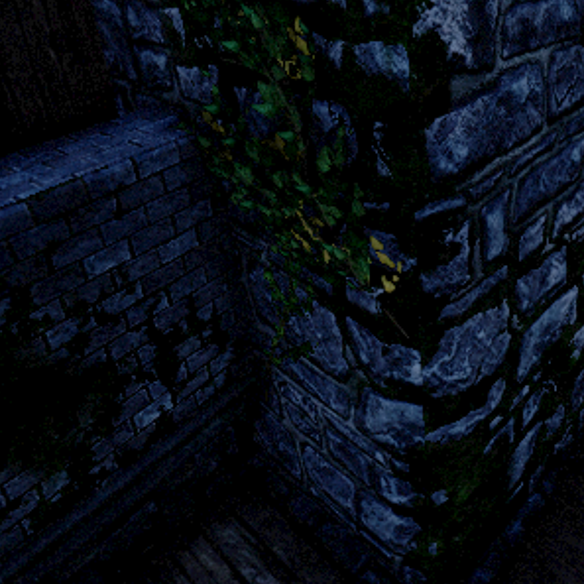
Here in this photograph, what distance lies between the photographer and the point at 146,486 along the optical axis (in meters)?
5.99

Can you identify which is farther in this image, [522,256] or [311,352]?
[311,352]

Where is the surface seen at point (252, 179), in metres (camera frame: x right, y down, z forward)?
(-0.27, -0.82, 4.50)

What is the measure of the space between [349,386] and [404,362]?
2.43ft

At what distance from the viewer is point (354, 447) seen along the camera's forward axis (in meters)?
5.52

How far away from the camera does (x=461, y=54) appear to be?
10.8 ft

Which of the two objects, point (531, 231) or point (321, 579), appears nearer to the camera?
point (531, 231)

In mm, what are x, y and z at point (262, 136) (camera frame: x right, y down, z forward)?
(-205, -1132, 4453)

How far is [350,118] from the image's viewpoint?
3626 mm

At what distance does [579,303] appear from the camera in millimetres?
5745

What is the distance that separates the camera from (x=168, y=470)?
20.0 ft

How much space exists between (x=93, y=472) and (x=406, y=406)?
8.19 ft

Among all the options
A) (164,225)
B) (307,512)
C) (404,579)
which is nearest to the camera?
(164,225)

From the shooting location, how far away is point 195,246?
530 centimetres

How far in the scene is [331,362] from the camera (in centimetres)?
518

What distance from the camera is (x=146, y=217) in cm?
486

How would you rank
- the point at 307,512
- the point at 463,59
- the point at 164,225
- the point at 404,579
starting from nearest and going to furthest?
the point at 463,59 → the point at 164,225 → the point at 404,579 → the point at 307,512

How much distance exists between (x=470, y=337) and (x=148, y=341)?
2.53 m

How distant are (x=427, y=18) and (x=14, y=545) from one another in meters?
4.62

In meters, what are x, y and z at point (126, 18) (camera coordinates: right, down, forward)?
(-1.40, -2.34, 5.23)

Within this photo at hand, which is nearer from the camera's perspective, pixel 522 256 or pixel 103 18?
pixel 522 256

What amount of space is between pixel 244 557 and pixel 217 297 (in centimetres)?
256

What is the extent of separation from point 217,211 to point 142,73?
1.42m
